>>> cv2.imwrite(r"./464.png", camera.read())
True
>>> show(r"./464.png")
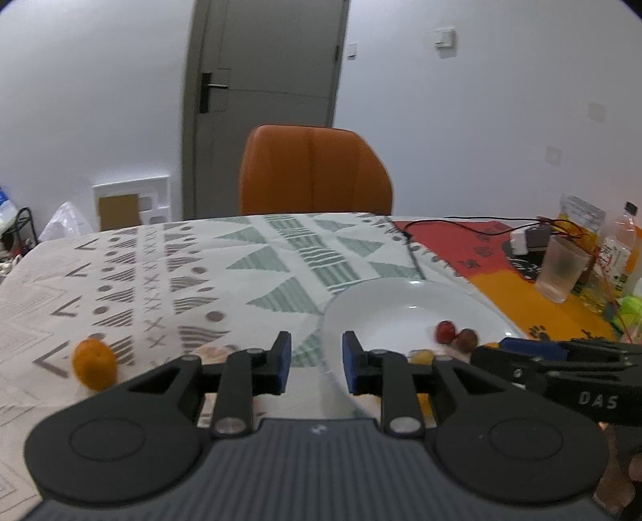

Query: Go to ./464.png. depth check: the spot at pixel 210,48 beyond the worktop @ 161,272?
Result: yes
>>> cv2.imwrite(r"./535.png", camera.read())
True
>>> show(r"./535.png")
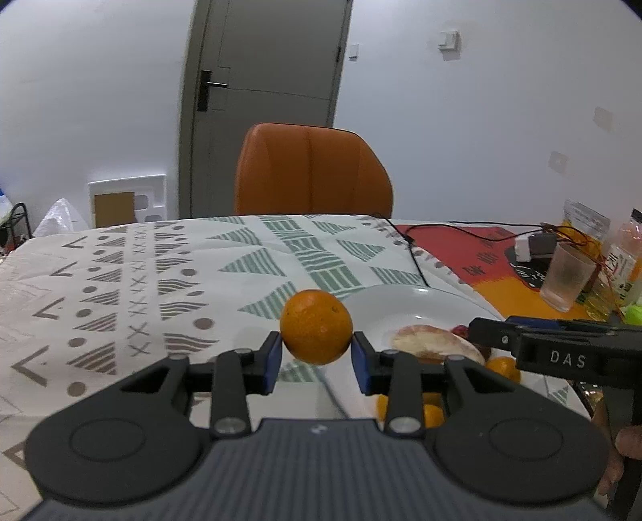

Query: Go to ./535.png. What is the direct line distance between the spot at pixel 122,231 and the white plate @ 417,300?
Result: 42.9 cm
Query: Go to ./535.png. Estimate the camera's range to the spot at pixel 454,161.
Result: 94.9 cm
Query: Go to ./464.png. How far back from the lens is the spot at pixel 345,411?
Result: 20.8 cm
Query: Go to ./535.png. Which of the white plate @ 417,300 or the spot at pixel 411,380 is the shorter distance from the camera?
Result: the spot at pixel 411,380
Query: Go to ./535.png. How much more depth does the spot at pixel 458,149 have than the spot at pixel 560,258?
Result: 54.6 cm
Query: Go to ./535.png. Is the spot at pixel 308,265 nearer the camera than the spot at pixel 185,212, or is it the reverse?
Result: the spot at pixel 308,265
